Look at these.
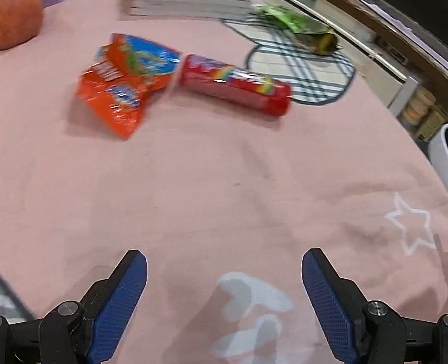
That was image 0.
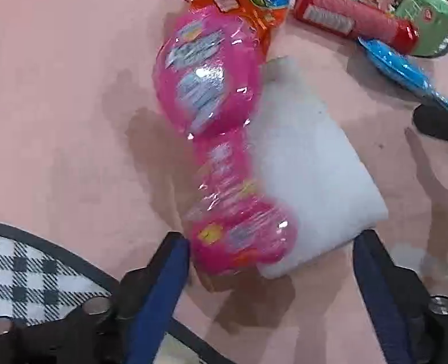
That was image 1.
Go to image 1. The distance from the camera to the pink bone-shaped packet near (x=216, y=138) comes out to 12.3 cm.
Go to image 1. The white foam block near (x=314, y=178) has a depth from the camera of 12.3 cm.
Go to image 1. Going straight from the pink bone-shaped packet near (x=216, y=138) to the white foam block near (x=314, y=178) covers 3.7 cm.
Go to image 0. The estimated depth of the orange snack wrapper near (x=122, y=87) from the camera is 18.2 cm.
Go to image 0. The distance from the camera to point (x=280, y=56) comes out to 29.4 cm.
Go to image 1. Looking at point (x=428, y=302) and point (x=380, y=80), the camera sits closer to point (x=428, y=302).
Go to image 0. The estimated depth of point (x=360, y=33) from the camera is 98.3 cm.
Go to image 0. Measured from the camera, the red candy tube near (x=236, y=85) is 20.3 cm away.
